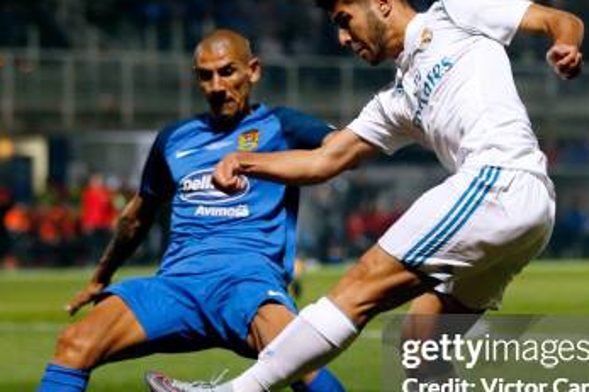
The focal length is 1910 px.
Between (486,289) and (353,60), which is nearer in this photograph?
(486,289)

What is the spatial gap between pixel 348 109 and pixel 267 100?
2.18m

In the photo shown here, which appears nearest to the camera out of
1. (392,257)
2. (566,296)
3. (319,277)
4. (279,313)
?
(392,257)

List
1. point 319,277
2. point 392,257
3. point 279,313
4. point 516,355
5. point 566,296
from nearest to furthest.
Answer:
point 392,257, point 279,313, point 516,355, point 566,296, point 319,277

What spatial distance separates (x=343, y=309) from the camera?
622 centimetres

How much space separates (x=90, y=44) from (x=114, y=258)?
102 ft

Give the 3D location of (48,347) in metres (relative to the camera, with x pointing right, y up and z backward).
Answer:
(-2.24, -1.38, -17.32)

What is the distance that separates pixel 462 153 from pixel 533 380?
8591 millimetres

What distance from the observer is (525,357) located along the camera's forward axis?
15.3 metres

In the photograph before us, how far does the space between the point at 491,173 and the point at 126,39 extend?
32898 mm

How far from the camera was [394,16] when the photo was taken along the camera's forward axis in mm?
6572

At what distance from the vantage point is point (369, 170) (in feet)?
131

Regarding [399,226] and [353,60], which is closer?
[399,226]

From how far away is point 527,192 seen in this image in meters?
6.27

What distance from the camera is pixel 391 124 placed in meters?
6.66

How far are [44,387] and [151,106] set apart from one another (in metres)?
28.4

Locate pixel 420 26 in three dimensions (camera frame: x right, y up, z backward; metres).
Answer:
(0.43, 0.58, -6.56)

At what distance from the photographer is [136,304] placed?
7.36 meters

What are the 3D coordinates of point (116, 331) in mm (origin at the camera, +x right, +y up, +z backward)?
(-680, -518, -7264)

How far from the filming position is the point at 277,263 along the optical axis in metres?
7.79

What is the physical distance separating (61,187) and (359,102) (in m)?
6.04

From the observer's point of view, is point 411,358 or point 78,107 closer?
point 411,358

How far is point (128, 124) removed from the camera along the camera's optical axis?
3564 cm
